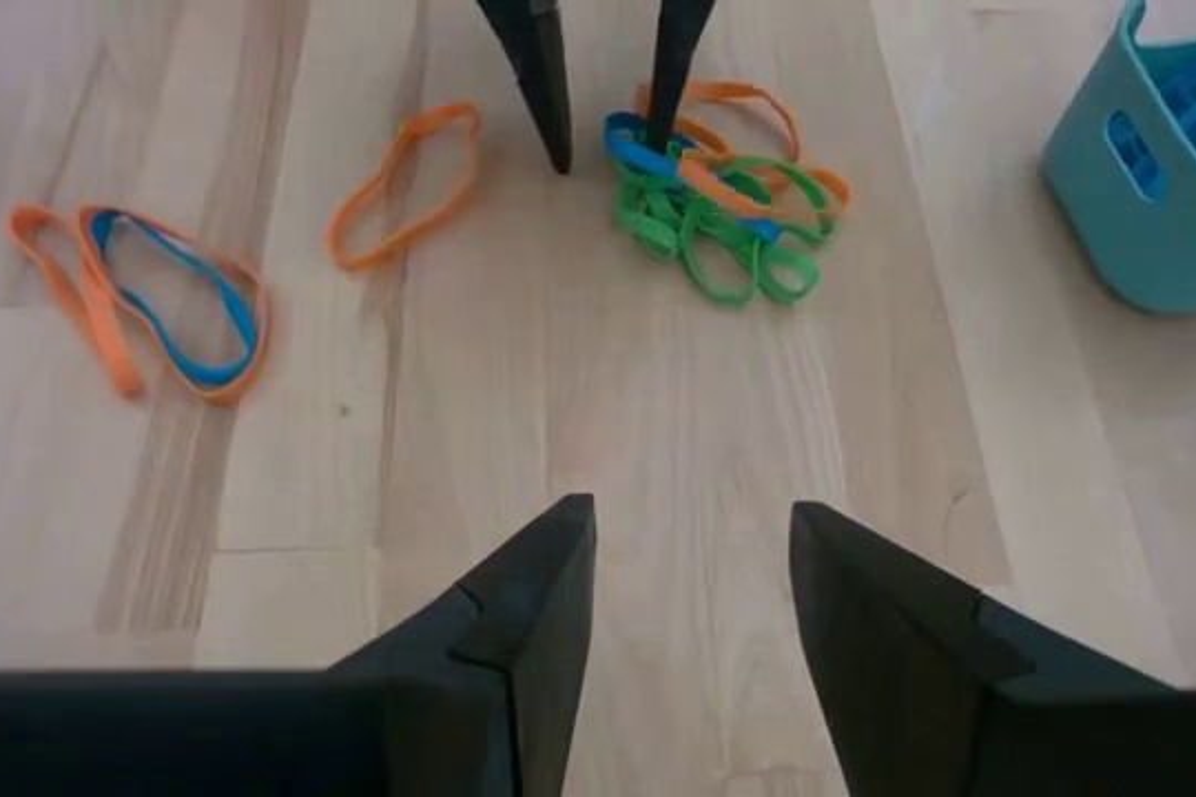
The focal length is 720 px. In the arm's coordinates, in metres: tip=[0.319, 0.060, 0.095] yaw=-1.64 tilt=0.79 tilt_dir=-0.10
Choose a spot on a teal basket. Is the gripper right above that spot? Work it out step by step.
Teal basket: pixel (1192, 255)
Going straight down, the gripper lands at: (656, 619)
Offset right in the picture ≈ 0.168 m
Offset up in the picture ≈ 0.107 m
Picture right, in the arm's axes = (cos(yaw), sin(yaw)) = (cos(-1.64), sin(-1.64)) = (-0.069, -0.998)
Picture up, in the arm's axes = (-sin(yaw), cos(yaw)) = (0.998, -0.069)
Move = offset right × picture right + offset up × picture up = 0.168 × (-0.069, -0.998) + 0.107 × (0.998, -0.069) = (0.095, -0.175) m
Target = tip + move = (0.319, 0.060) + (0.095, -0.175) = (0.414, -0.115) m
Distance to move = √(0.095² + (-0.175)²) = 0.199 m
Lined up (within 0.02 m)? 0.199 ≥ 0.02, so no
